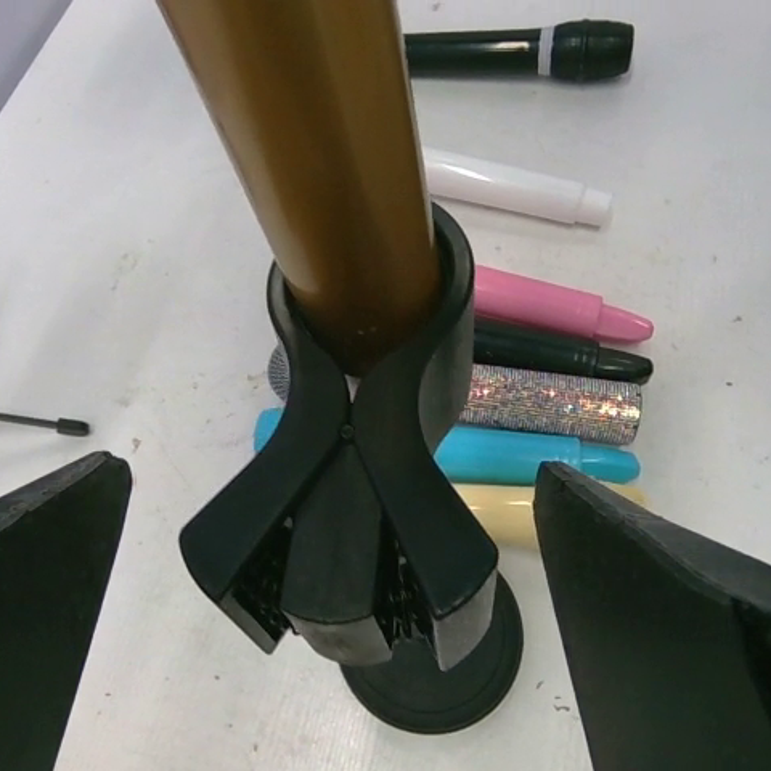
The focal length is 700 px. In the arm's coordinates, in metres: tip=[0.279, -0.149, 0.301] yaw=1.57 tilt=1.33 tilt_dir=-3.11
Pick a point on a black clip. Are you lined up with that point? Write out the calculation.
Black clip: at (365, 416)
Going straight down, the gripper lands at: (327, 472)
Offset right in the picture ≈ 0.011 m
Offset up in the picture ≈ 0.002 m
Picture right, in the arm's axes = (cos(yaw), sin(yaw)) = (cos(1.57), sin(1.57)) = (0.001, 1.000)
Picture up, in the arm's axes = (-sin(yaw), cos(yaw)) = (-1.000, 0.001)
Move = offset right × picture right + offset up × picture up = 0.011 × (0.001, 1.000) + 0.002 × (-1.000, 0.001) = (-0.002, 0.011) m
Target = tip + move = (0.279, -0.149) + (-0.002, 0.011) = (0.277, -0.138) m
Distance to move = √((-0.002)² + 0.011²) = 0.011 m
Lined up (within 0.02 m)? 0.011 < 0.02, so yes
